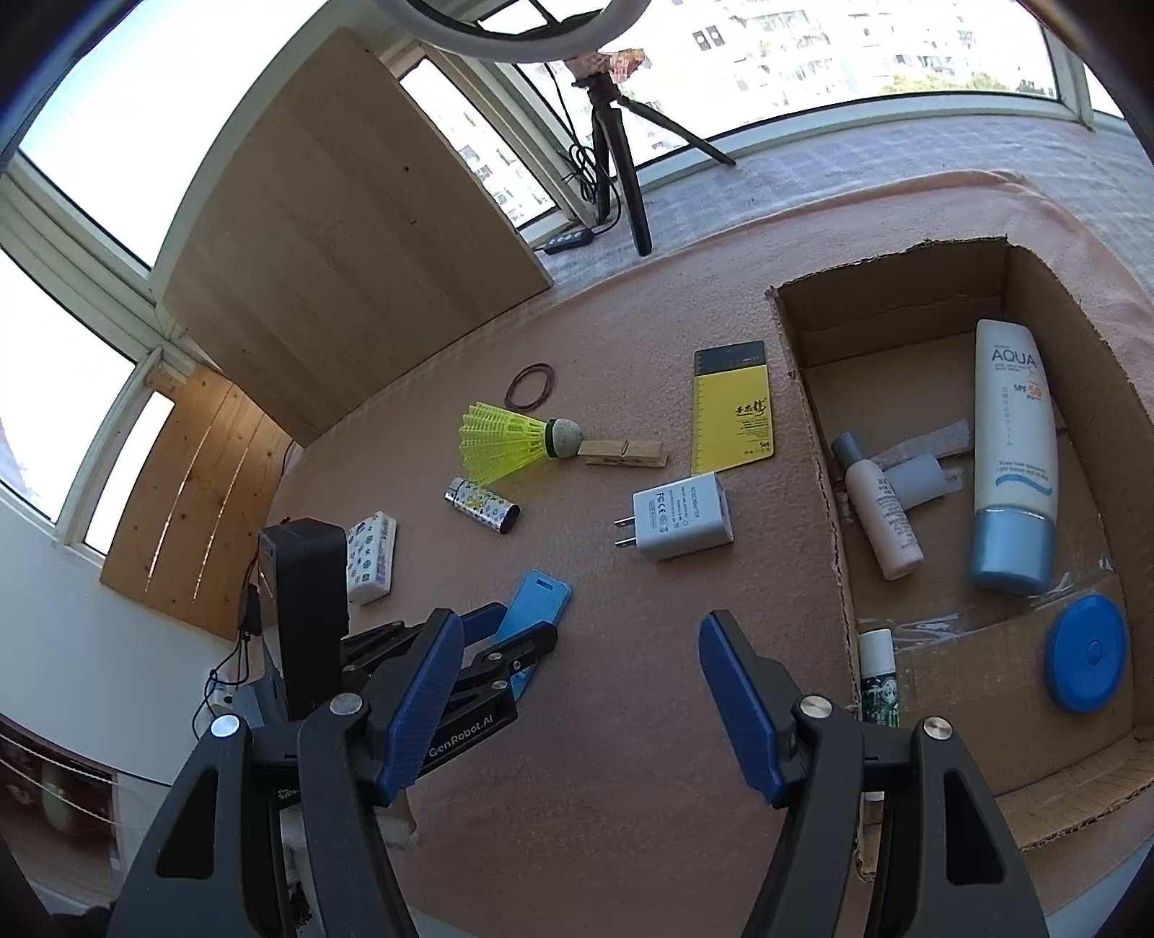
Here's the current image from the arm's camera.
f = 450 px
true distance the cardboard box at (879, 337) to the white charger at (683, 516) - 0.158 m
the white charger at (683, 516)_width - 0.049 m
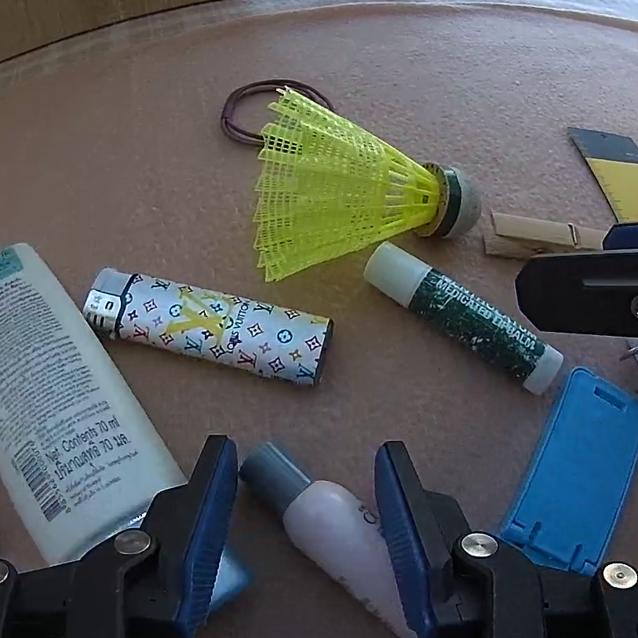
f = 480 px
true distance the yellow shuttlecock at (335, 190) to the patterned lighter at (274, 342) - 0.048 m
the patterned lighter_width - 0.022 m
